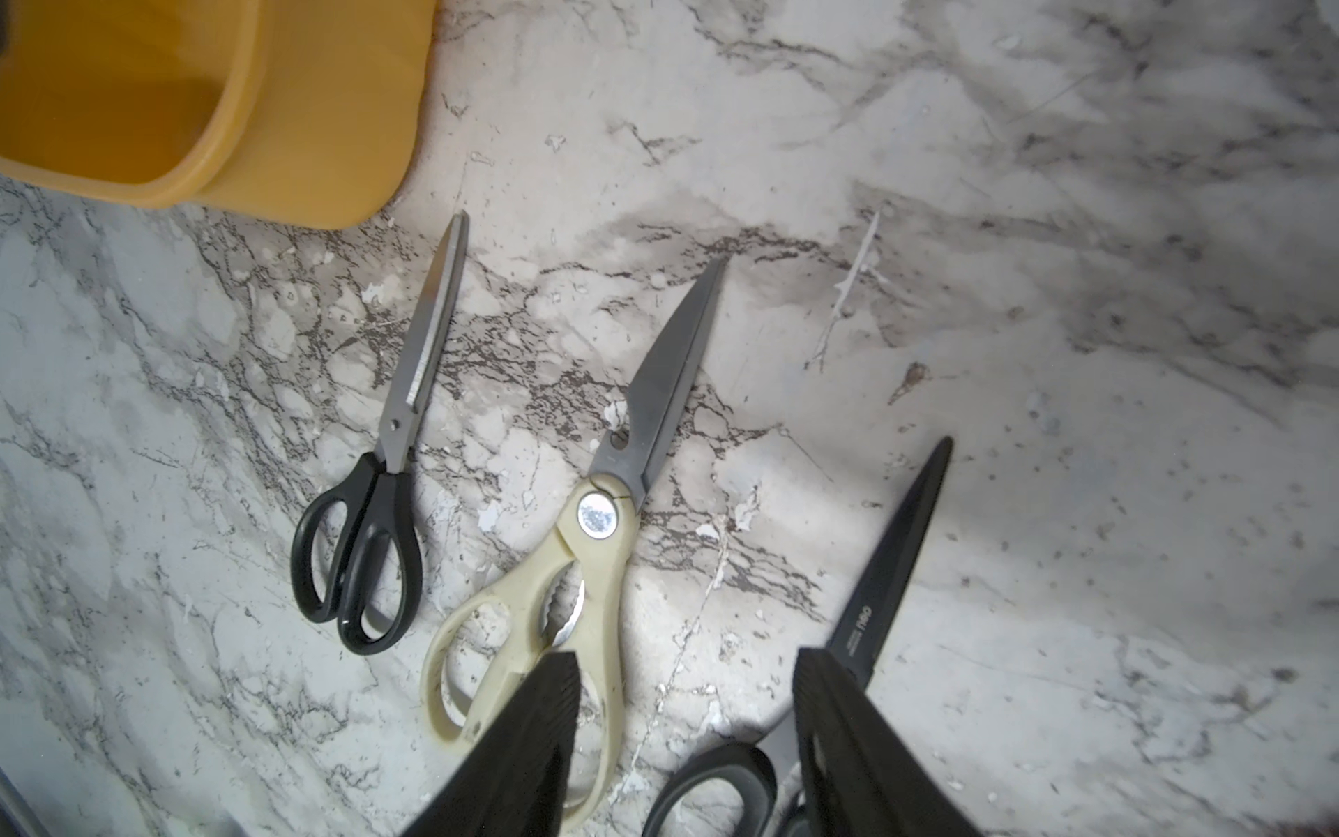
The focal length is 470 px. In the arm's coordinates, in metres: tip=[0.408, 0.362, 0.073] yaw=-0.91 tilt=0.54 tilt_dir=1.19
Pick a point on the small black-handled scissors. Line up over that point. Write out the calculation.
Small black-handled scissors: at (374, 492)
Spot straight below the gripper: (725, 585)
Gap right in the image ≈ -0.137 m
Gap up in the image ≈ 0.021 m
Image right, in the arm's axes = (cos(yaw), sin(yaw)) = (cos(-0.91), sin(-0.91)) = (0.614, -0.790)
Image up, in the arm's axes = (-sin(yaw), cos(yaw)) = (0.790, 0.614)
Move = gap right × image right + gap up × image up = -0.137 × (0.614, -0.790) + 0.021 × (0.790, 0.614) = (-0.068, 0.121) m
New position = tip + move = (0.408, 0.362) + (-0.068, 0.121) = (0.340, 0.483) m
Distance to move = √((-0.068)² + 0.121²) = 0.139 m
Already lined up (within 0.02 m)? 0.139 ≥ 0.02, so no
